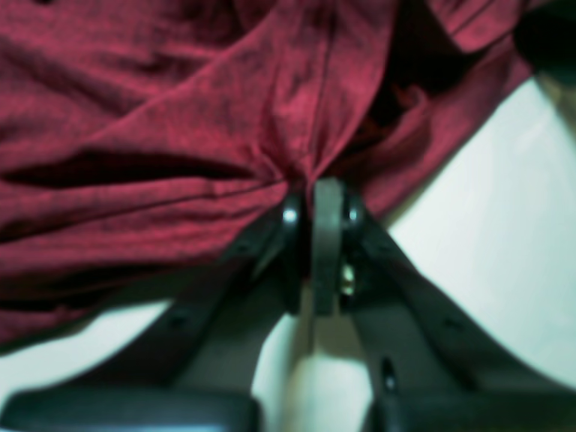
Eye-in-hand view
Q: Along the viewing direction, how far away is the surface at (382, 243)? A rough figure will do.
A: 0.09 metres
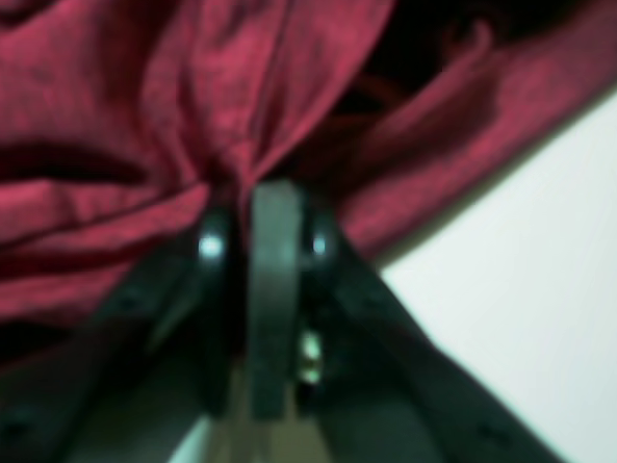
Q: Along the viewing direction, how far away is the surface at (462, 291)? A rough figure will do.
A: 0.14 metres
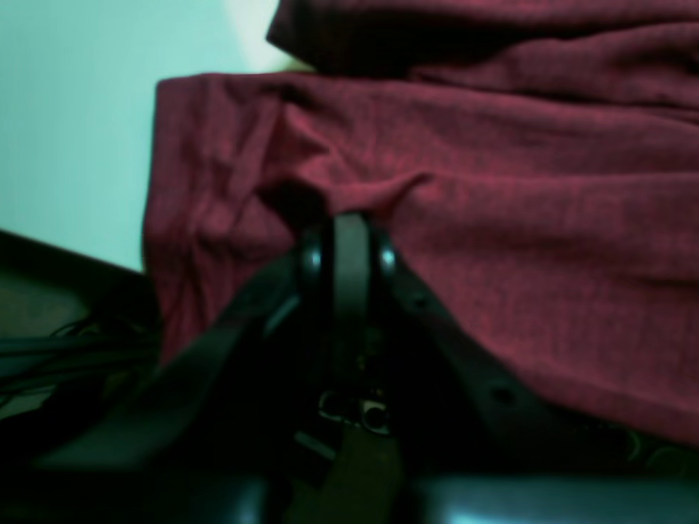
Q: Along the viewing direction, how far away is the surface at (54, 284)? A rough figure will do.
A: 0.94 metres
